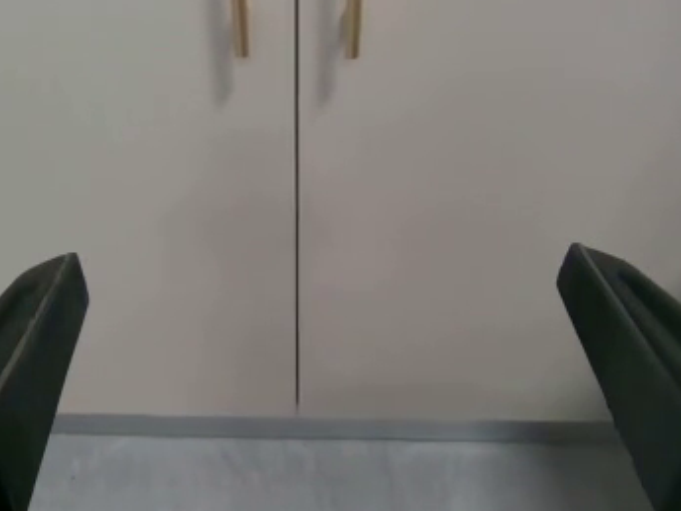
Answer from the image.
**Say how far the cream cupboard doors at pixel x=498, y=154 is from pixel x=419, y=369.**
Approximately 27 centimeters.

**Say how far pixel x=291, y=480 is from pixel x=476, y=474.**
Approximately 24 centimeters.

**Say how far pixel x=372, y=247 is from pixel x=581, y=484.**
Approximately 46 centimeters.

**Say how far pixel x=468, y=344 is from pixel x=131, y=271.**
Approximately 36 centimeters.

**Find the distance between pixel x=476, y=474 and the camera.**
Approximately 82 centimeters.

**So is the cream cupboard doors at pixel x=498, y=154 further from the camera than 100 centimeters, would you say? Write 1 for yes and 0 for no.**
0

